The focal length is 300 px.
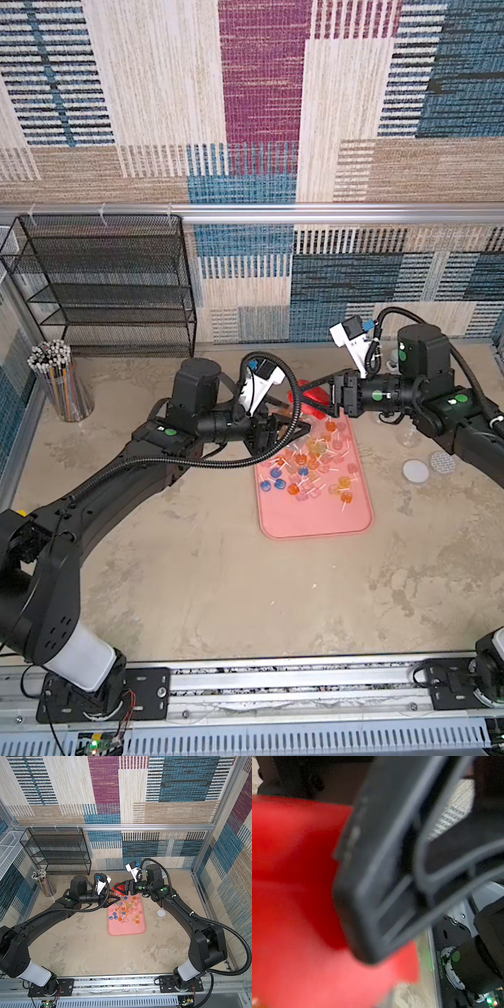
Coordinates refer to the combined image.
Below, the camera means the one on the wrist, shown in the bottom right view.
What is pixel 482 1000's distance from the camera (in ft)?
1.73

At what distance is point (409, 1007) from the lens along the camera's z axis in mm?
463

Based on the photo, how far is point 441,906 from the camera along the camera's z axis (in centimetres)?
7.2

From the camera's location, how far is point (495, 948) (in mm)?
481

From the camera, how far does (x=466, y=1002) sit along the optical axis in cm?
51.9
